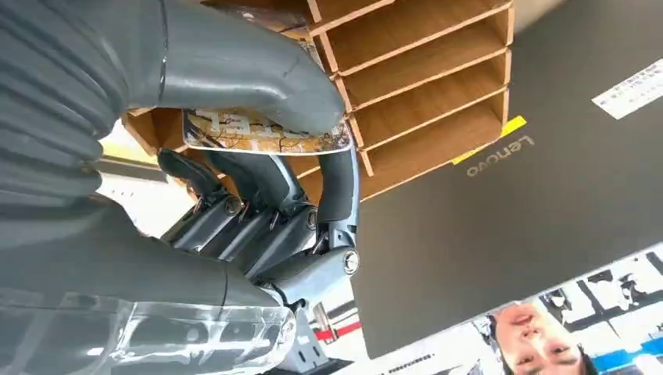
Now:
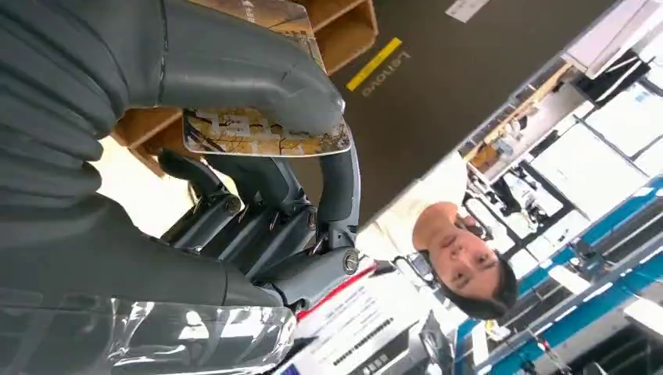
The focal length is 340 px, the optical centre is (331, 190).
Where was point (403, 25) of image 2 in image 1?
[534, 104]
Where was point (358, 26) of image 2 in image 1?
[487, 116]
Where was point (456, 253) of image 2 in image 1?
[529, 336]
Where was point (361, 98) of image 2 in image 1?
[465, 176]
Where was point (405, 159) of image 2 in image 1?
[504, 270]
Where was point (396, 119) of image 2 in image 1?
[502, 216]
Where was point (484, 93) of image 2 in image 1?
[629, 220]
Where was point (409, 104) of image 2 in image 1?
[522, 202]
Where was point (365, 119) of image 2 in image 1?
[464, 204]
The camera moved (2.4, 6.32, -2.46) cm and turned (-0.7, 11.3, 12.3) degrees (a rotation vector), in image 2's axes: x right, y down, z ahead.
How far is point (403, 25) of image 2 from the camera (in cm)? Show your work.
Match in image 1: (534, 104)
Lens distortion: small
Without the rotation = (534, 104) rotated by (0.7, -11.3, -12.3) degrees = (432, 76)
Parallax in y = 76 - 25 = 51 px
Pixels from centre = 76 - 190 = -114 px
Depth = (focal length * move down - pixels from centre * move ahead) / parallax = (340 * 6.32 - (-114) * (-2.46)) / 51 = (2148.8 - 280.44) / 51 = 1868.36 / 51 = 36.6 cm
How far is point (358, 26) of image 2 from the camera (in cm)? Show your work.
Match in image 1: (487, 116)
Lens distortion: small
Without the rotation = (487, 116) rotated by (0.7, -11.3, -12.3) degrees = (394, 94)
Parallax in y = 94 - 26 = 68 px
Pixels from centre = 94 - 190 = -96 px
Depth = (focal length * move down - pixels from centre * move ahead) / parallax = (340 * 6.32 - (-96) * (-2.46)) / 68 = (2148.8 - 236.16) / 68 = 1912.64 / 68 = 28.1 cm
